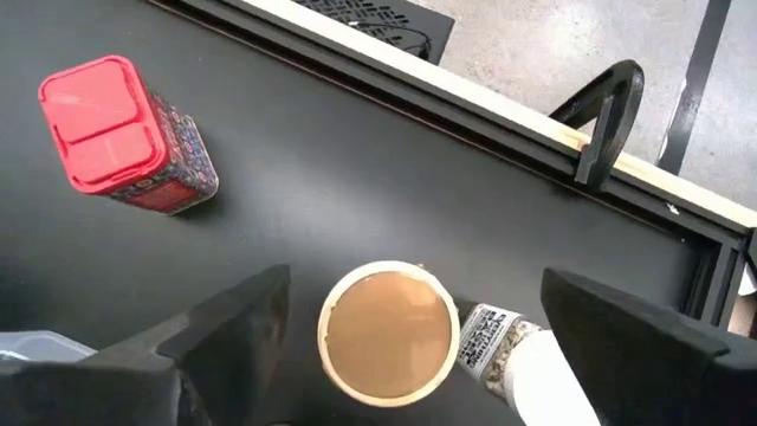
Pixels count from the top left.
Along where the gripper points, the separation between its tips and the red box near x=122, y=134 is 9.5 cm.
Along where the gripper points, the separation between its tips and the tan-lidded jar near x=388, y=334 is 3.3 cm.
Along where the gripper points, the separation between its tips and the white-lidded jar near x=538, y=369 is 3.1 cm.
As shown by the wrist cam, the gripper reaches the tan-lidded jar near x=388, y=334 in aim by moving down.
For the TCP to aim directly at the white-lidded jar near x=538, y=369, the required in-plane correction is 5.5 cm right and 6.1 cm down.
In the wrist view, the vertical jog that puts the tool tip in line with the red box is 2.7 cm up.
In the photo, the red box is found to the left of the gripper.
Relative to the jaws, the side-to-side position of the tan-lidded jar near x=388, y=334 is 0.8 cm left.
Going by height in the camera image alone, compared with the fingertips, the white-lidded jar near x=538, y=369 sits lower.
